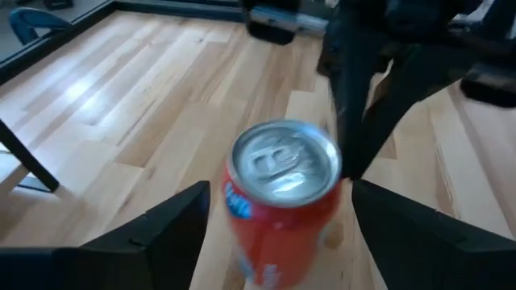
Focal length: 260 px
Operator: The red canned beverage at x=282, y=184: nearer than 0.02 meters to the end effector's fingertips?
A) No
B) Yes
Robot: B
